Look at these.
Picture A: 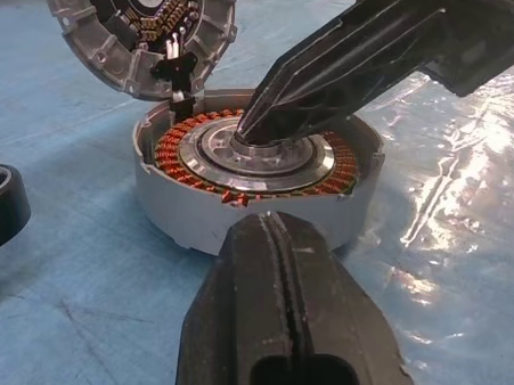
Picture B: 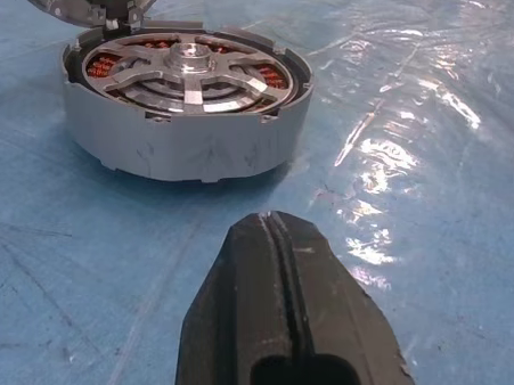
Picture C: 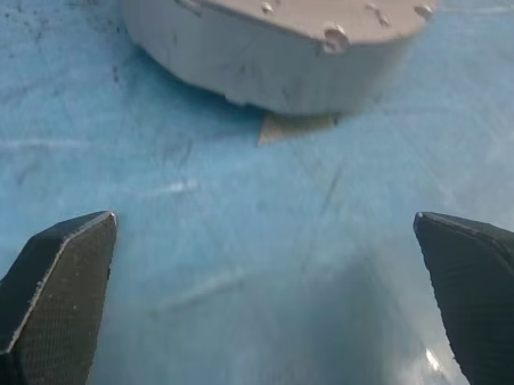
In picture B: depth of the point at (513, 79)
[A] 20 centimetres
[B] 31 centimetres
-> [B]
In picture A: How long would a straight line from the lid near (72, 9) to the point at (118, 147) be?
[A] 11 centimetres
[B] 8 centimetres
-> [B]
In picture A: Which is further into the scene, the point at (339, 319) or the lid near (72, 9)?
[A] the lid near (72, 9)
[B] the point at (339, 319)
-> [A]
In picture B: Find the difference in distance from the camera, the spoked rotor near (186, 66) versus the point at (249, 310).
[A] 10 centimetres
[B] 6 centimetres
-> [A]
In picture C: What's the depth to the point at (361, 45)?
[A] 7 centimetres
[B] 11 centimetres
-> [B]
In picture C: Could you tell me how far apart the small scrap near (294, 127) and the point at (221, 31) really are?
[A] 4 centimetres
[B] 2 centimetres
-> [A]
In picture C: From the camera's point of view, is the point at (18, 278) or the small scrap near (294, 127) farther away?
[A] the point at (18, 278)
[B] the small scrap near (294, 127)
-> [B]
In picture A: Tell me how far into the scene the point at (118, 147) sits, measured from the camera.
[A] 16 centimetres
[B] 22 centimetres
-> [B]
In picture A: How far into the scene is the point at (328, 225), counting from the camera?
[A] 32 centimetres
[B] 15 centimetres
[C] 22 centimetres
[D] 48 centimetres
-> [B]
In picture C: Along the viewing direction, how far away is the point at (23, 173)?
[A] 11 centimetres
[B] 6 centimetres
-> [A]
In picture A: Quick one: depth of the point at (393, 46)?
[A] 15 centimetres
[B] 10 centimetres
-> [A]
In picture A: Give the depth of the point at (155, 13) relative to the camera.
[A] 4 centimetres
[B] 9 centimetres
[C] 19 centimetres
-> [C]
